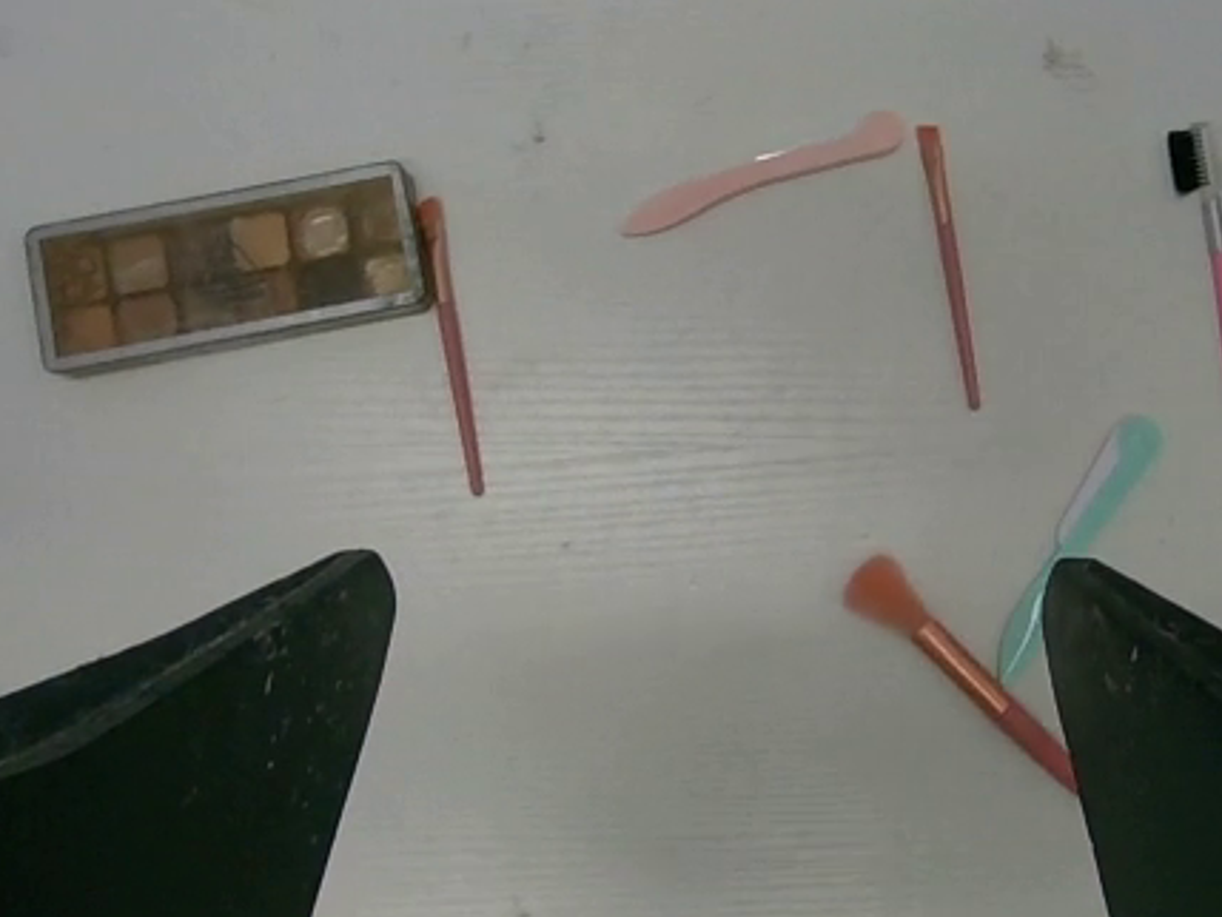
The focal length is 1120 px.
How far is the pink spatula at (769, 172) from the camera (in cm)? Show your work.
Real size ≈ 10.3 cm
Endpoints: (629, 220), (904, 126)
Size in pixels = √((904 - 629)² + (220 - 126)²) = 291 px
Depth = focal length · real size / size in pixels = 1120 · 10.3 / 291 = 39.6 cm
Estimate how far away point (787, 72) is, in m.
0.400
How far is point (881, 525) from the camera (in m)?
0.387
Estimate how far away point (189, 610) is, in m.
0.373
